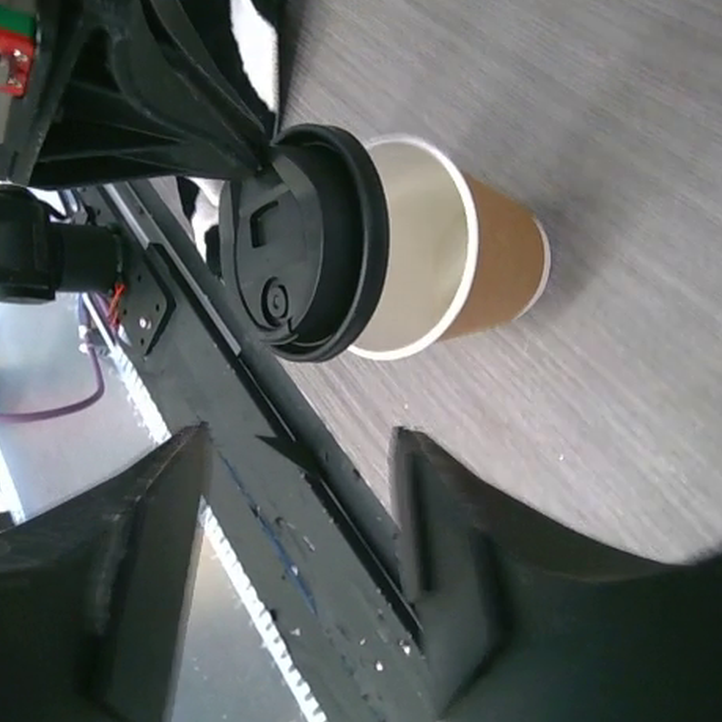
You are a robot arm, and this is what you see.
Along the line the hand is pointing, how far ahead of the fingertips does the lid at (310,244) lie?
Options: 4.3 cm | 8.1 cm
8.1 cm
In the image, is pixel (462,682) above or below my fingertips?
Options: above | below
below
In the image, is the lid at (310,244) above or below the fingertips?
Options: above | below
above
